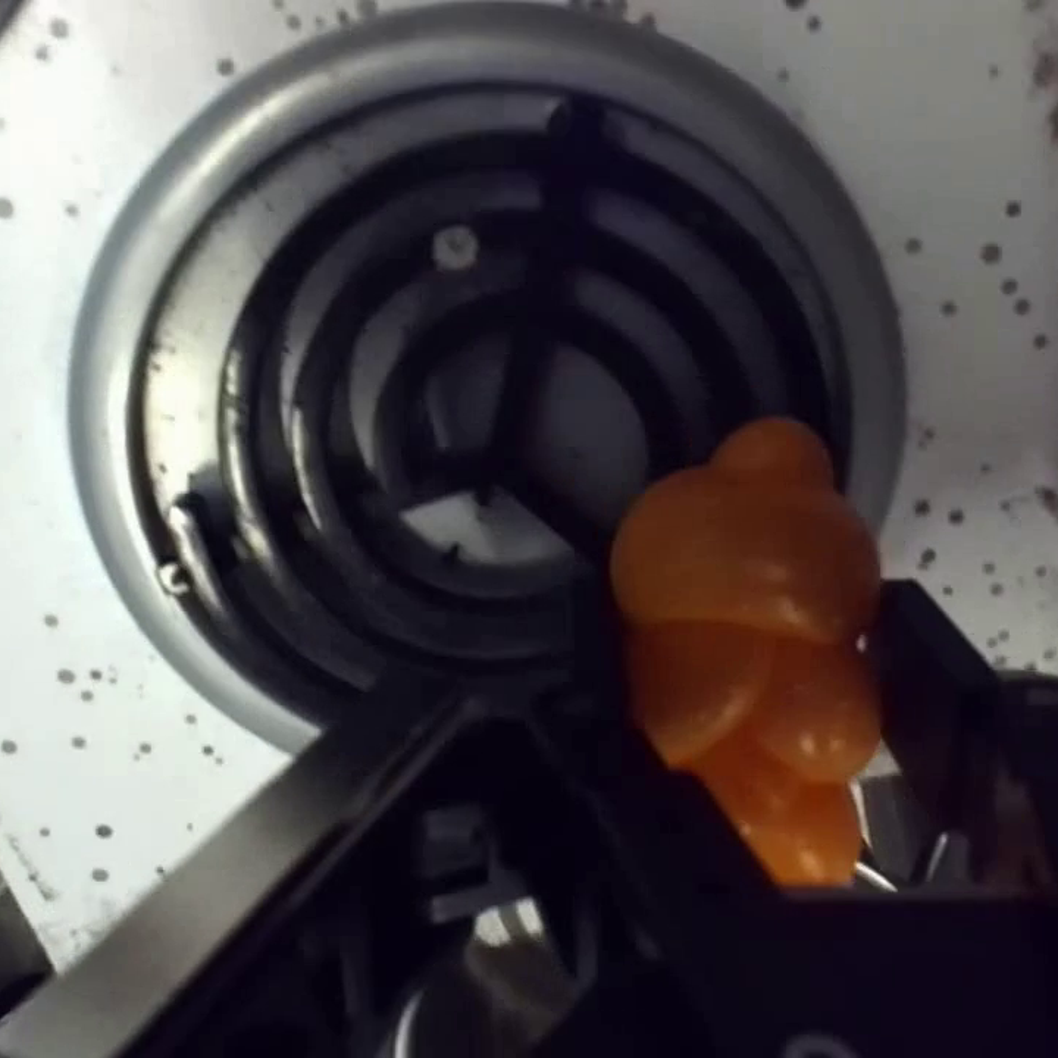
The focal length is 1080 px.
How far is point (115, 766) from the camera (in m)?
0.20
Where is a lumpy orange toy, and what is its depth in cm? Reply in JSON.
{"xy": [747, 567], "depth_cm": 14.9}
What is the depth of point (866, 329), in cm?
17.2
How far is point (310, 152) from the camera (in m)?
0.16
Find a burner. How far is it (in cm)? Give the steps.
Position in the image: (492, 262)
Endpoints: (92, 524), (826, 170)
Span in the image = sqrt((826 - 92)^2 + (524 - 170)^2) = 815 px
True span ≈ 12.9 cm
Depth = focal length * true span / span in the image = 1080 * 12.9 / 815 = 17.1 cm
